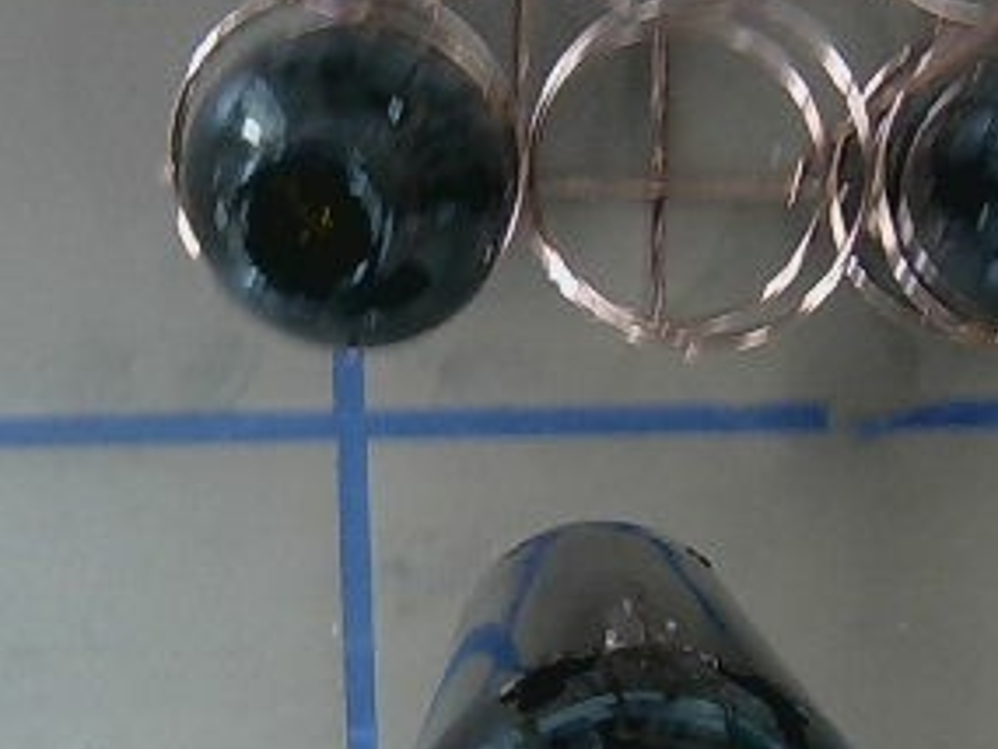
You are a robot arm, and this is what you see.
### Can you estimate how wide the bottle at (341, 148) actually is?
It's about 7.1 cm across.

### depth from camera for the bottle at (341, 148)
Close to 25.2 cm.

